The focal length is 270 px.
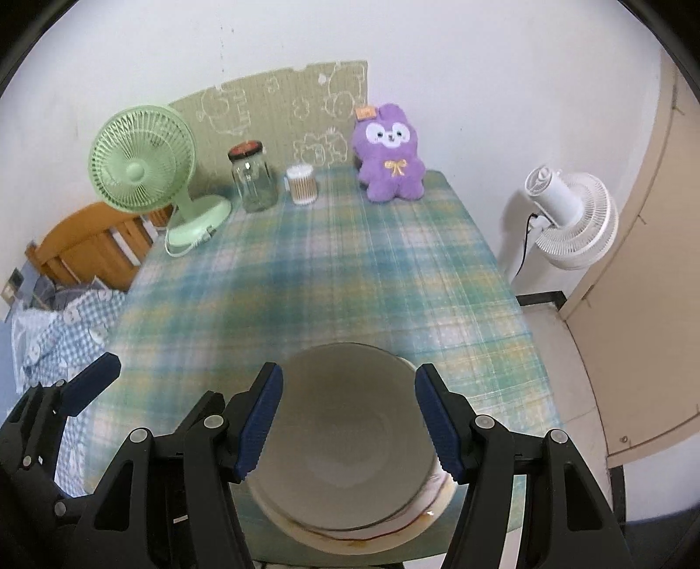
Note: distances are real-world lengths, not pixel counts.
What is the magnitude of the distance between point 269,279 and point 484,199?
64.5 cm

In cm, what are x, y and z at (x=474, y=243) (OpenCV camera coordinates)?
(22.1, -9.9, 42.8)

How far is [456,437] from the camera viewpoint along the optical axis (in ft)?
0.228

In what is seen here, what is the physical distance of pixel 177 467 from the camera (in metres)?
0.061

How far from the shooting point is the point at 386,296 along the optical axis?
1.222ft

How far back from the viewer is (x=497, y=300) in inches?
13.92

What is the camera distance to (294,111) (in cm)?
47.5

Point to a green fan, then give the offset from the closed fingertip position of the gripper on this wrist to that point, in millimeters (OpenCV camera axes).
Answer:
[142, 173], offset (-337, -243, 179)

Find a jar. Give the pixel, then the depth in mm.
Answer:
(254, 182), 462 mm

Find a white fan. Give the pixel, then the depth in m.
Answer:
(569, 219), 0.479 m

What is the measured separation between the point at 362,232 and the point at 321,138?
0.276 m

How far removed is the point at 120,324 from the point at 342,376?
0.469 m

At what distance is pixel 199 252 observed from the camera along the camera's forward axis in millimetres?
468

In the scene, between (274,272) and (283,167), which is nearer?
(274,272)

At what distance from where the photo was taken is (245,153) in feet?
1.391

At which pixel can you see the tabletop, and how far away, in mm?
[333,272], 407 mm

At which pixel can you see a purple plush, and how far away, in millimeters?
(390, 153), 458 millimeters

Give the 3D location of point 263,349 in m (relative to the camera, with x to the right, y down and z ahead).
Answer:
(-0.110, 0.064, 0.334)

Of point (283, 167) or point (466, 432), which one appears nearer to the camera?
point (466, 432)

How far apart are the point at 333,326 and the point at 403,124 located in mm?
429

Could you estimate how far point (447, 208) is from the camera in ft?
1.608

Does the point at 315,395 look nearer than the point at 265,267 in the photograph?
Yes
